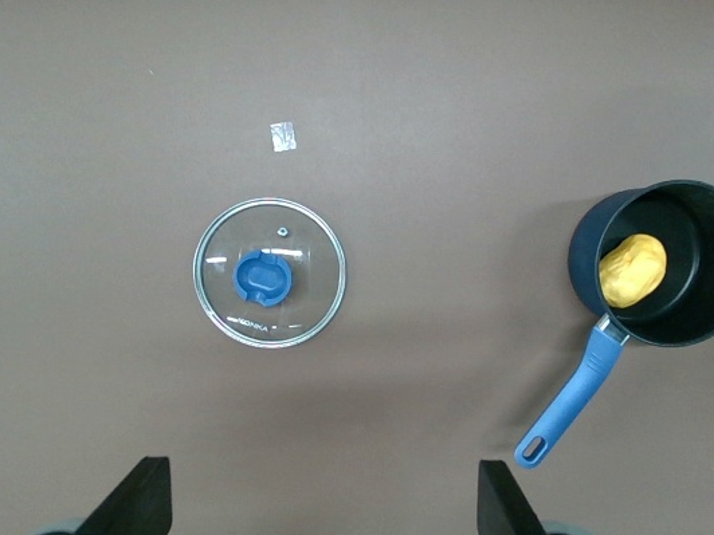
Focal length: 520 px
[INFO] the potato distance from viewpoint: 552 millimeters.
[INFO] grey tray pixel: Not found.
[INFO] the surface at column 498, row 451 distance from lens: 621 millimeters.
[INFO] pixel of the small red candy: Not found.
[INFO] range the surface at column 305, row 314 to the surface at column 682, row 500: 518 millimeters.
